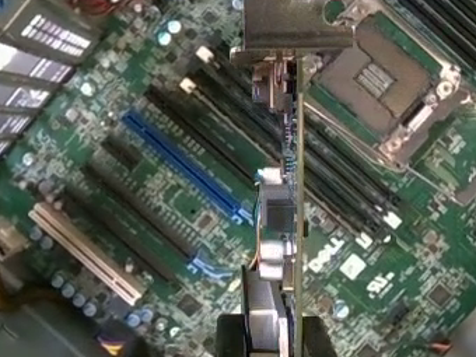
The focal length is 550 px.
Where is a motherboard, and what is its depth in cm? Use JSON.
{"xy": [143, 157], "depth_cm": 34.4}
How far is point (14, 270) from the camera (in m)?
0.337
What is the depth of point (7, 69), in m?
0.267
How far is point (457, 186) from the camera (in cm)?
33.5
